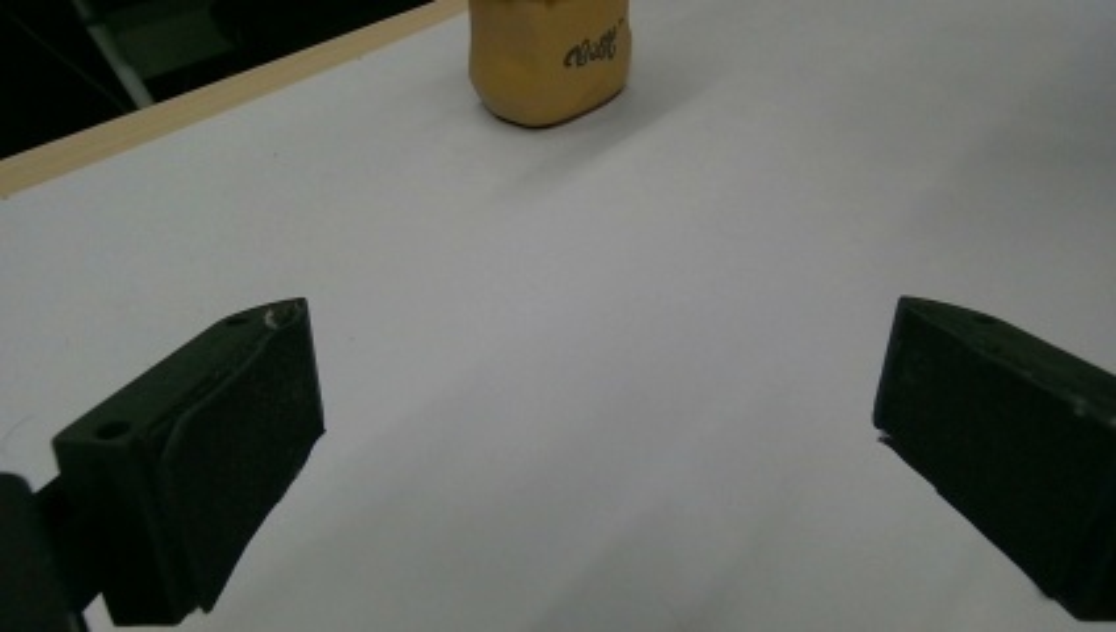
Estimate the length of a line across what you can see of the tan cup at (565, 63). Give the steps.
True size ≈ 8.1 cm
Edges: (469, 63), (630, 63)
Apparent size = 630 − 469 = 161 px
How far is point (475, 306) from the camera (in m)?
0.21
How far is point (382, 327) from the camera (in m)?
0.20
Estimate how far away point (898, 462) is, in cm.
15.5
